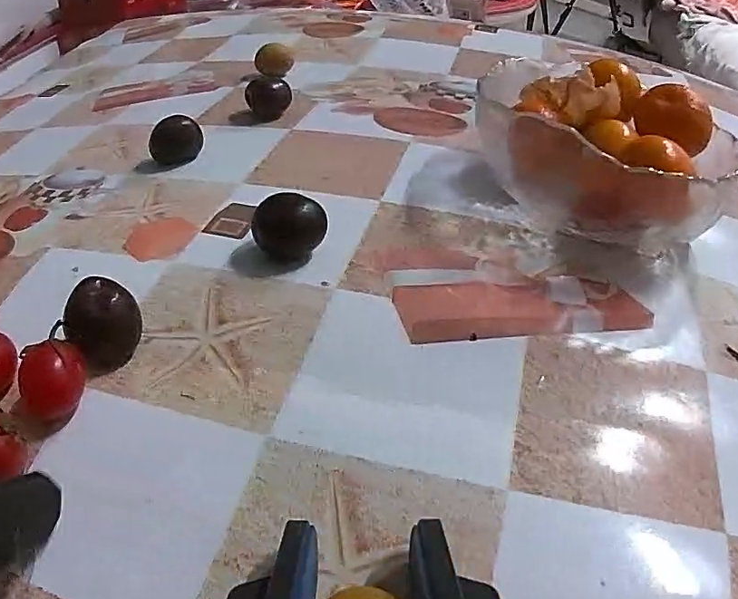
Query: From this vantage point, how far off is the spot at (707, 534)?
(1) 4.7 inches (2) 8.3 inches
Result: 1
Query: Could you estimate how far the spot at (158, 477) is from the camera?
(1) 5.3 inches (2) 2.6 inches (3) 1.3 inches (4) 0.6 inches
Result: 1
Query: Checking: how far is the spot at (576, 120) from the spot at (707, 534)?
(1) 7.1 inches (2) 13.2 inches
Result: 1
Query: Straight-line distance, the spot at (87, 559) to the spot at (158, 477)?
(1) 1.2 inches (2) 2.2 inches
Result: 1
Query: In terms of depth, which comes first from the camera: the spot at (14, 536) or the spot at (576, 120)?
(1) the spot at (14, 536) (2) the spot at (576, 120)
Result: 1
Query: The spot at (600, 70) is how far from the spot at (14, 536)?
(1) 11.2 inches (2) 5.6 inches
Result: 1
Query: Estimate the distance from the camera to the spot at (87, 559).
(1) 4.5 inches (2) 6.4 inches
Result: 1
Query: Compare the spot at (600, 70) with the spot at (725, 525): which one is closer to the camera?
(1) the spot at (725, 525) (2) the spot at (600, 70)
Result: 1
